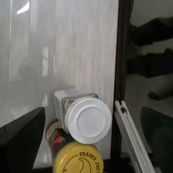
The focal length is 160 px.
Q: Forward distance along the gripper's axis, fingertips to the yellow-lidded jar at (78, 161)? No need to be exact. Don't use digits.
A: one inch
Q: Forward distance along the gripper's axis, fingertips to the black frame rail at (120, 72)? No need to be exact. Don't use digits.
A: seven inches
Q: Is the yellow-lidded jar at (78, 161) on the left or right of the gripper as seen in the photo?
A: left
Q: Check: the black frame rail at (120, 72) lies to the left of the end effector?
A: no
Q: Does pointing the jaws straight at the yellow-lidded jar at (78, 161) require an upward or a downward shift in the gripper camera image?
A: down
